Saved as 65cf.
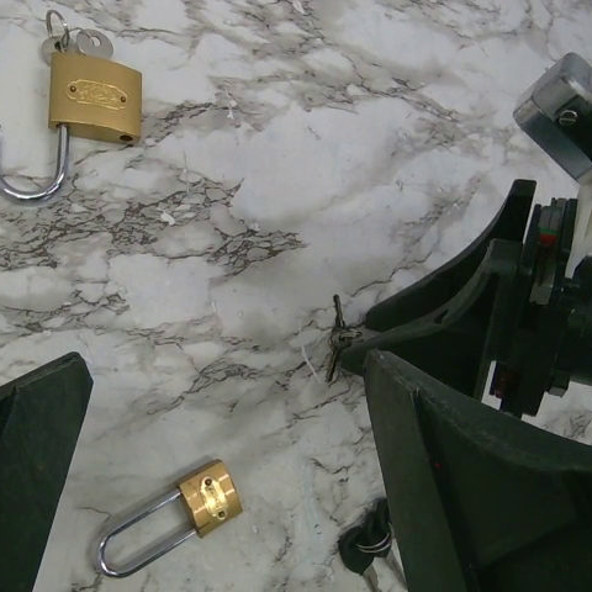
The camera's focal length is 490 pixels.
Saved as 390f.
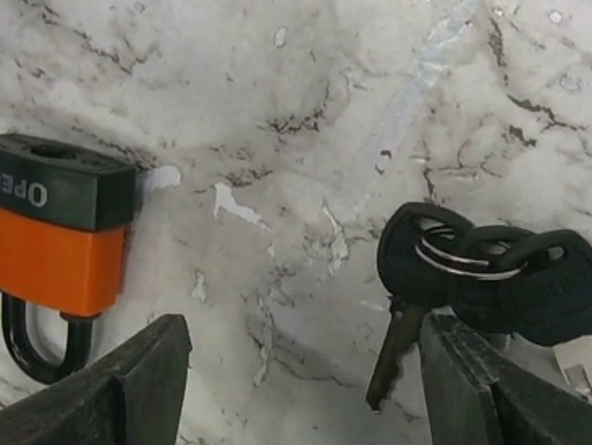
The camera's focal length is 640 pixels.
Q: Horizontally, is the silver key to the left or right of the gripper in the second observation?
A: Right
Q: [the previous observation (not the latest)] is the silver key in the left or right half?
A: Left
